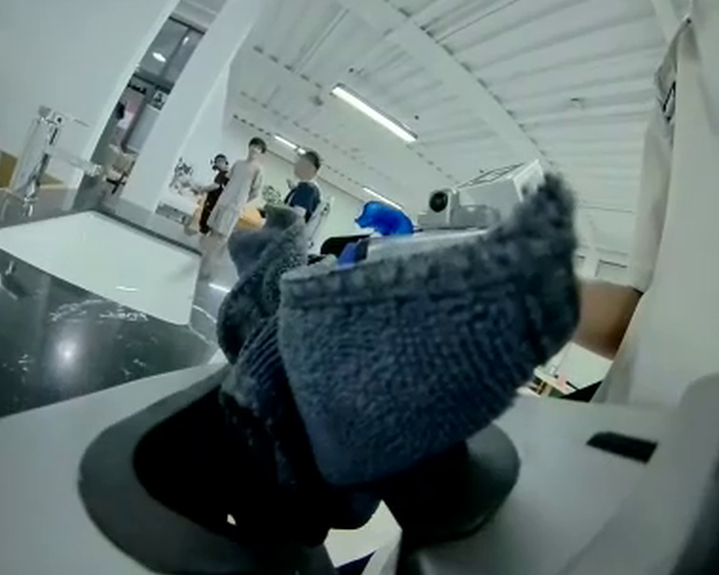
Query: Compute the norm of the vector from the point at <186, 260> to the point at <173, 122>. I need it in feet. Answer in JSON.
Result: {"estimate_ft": 5.4}
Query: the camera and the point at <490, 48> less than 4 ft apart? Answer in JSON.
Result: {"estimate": false}
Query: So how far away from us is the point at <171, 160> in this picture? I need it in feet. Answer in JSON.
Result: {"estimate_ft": 5.1}
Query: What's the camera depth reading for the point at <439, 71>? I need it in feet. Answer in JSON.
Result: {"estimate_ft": 6.5}
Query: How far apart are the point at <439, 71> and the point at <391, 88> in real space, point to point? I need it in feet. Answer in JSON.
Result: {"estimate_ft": 2.8}
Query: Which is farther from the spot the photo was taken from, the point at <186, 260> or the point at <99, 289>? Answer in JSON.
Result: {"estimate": "point at <186, 260>"}
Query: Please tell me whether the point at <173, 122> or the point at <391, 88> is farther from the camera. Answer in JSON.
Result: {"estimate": "point at <391, 88>"}
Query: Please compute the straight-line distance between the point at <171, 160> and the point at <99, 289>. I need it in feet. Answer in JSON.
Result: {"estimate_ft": 6.0}
